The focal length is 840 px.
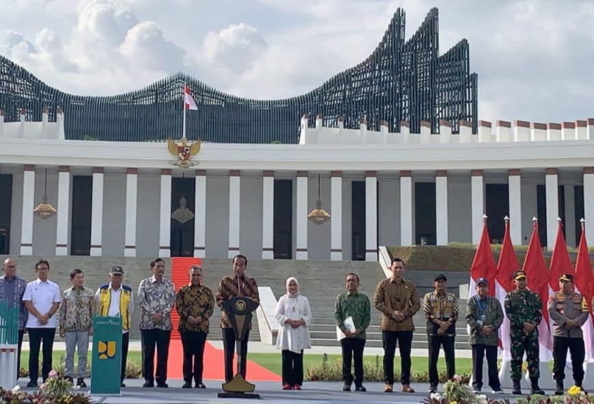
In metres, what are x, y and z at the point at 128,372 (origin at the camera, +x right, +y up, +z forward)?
(-2.49, -2.51, 12.46)

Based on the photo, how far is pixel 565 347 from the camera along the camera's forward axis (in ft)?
38.4

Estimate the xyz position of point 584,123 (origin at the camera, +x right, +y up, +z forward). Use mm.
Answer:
(11566, 3156, 33938)

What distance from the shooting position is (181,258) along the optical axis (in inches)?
1190

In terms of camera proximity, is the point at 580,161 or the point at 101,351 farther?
the point at 580,161

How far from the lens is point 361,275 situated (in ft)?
95.1

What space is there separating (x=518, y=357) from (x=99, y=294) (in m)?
5.79

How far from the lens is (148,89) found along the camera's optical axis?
4572 centimetres

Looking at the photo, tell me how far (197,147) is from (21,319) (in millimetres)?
21053

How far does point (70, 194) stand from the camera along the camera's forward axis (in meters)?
35.4

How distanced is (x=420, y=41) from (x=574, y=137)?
44.6 feet

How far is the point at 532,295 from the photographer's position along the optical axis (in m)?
11.6

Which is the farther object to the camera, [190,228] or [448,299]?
[190,228]

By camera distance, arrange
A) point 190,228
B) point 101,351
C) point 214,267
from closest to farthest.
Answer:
point 101,351 → point 214,267 → point 190,228

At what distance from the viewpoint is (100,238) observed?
33.0 m

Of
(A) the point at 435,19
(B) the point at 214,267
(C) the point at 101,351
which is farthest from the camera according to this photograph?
(A) the point at 435,19

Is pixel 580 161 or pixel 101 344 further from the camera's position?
pixel 580 161

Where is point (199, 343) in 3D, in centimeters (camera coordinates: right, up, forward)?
(-131, -190, 1138)

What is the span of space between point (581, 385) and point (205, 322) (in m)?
5.37

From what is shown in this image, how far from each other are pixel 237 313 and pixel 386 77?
117 ft

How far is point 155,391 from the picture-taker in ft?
34.9

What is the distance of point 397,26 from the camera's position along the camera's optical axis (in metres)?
46.2

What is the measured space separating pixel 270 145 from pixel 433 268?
343 inches
